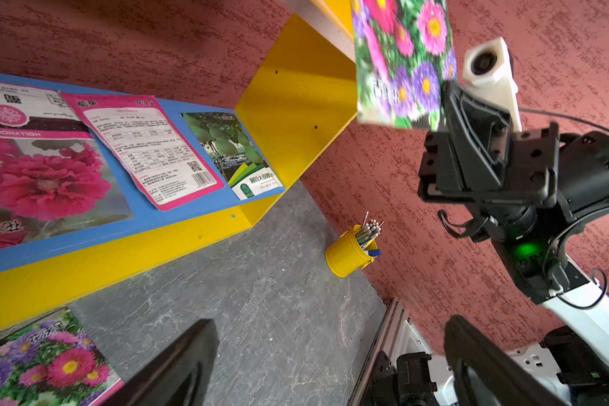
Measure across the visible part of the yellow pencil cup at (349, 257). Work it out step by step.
Real size ≈ 8.9 cm
Endpoints: (340, 237), (355, 269)
Size in the image = sqrt((355 - 340)^2 + (269 - 237)^2) = 35 px
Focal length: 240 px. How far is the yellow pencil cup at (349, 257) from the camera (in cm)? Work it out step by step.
Depth = focal length * real size / size in the image = 240 * 8.9 / 35 = 61.0 cm
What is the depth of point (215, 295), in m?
0.41
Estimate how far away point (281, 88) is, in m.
0.45
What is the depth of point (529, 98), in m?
0.56
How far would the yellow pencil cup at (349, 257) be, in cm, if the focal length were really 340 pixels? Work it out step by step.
Depth = focal length * real size / size in the image = 340 * 8.9 / 35 = 86.5 cm
